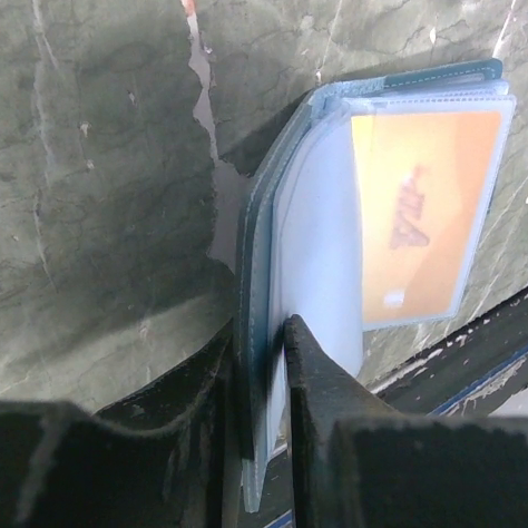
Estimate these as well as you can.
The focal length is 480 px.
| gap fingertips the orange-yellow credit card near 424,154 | 8 centimeters |
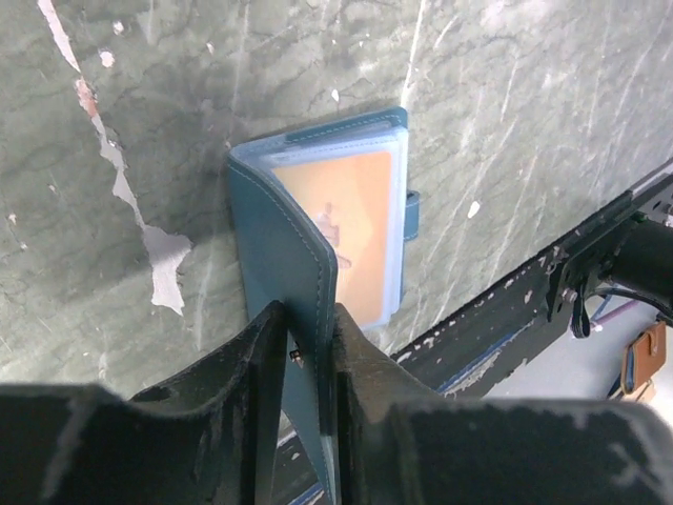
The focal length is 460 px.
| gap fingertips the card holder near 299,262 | 3 centimeters |
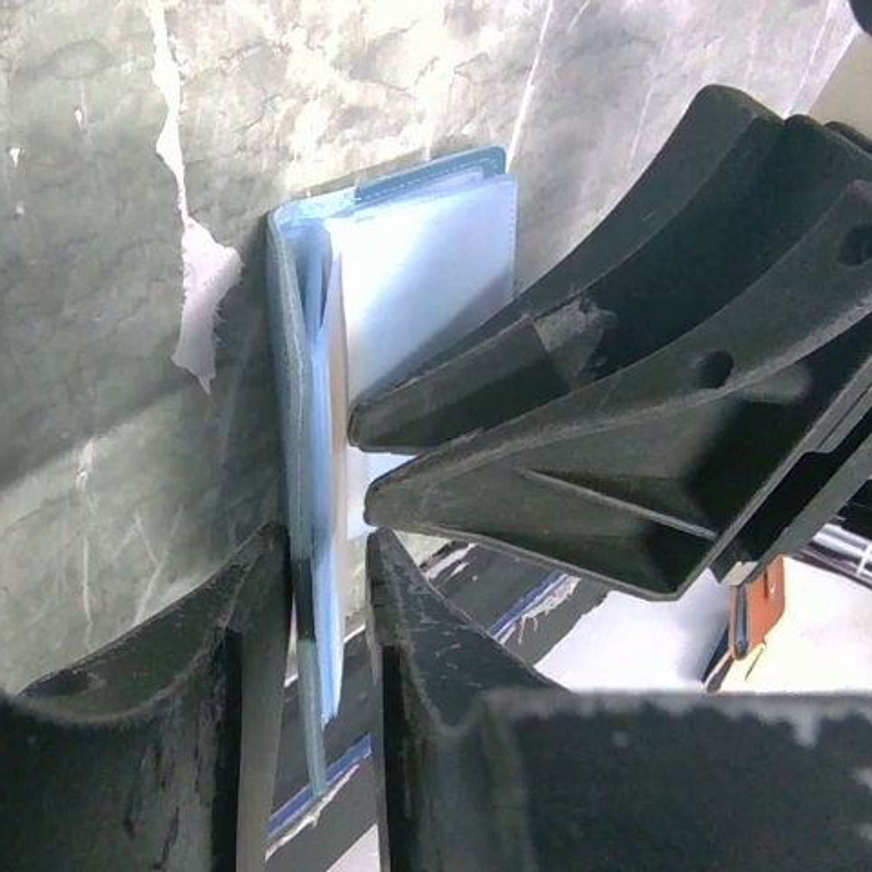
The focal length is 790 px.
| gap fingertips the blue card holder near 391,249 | 8 centimeters |
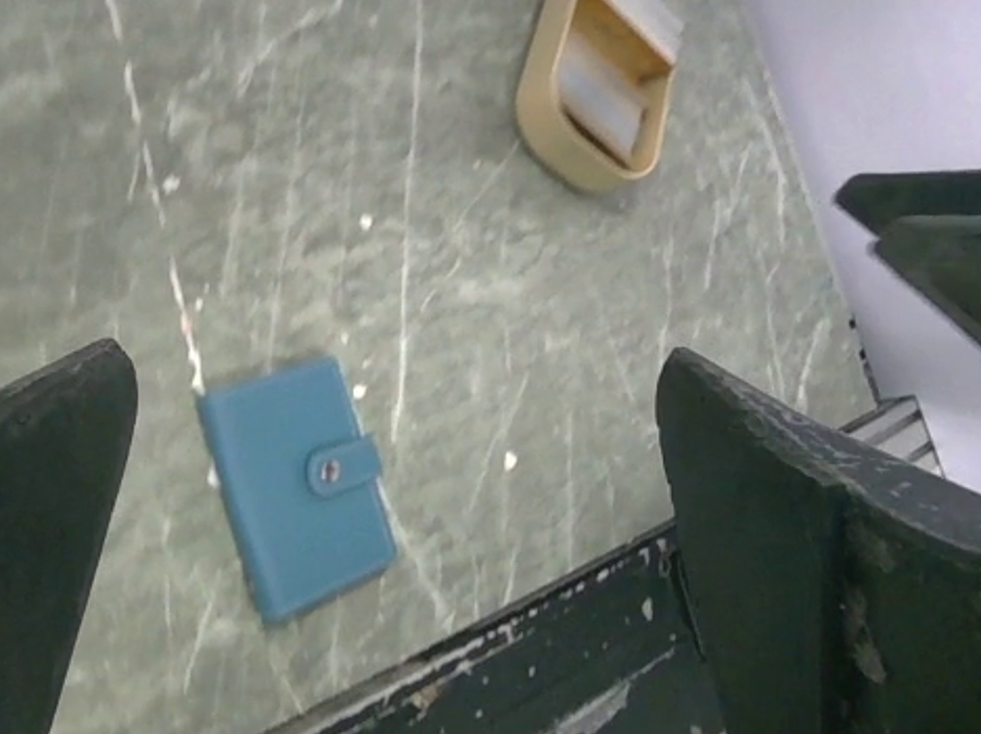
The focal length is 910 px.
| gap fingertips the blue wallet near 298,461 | 29 centimeters |
